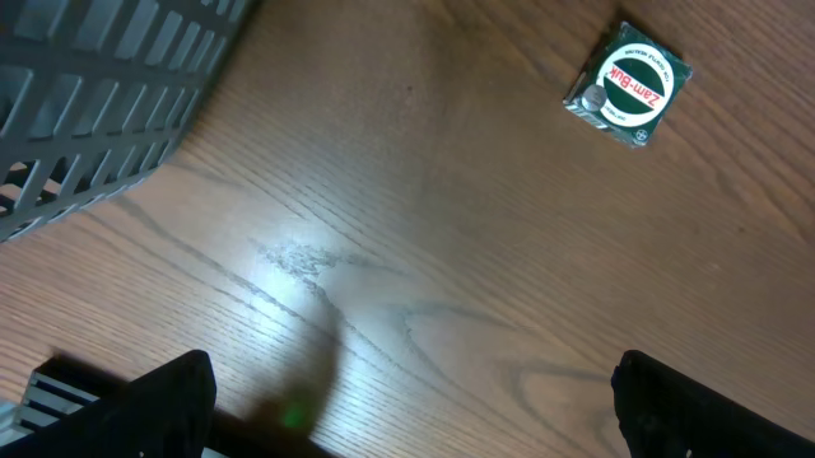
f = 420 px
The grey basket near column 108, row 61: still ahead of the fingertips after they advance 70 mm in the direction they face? Yep.
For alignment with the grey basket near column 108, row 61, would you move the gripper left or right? Left.
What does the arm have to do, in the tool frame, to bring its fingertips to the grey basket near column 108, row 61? Left 119 mm, then up 61 mm, then forward 104 mm.
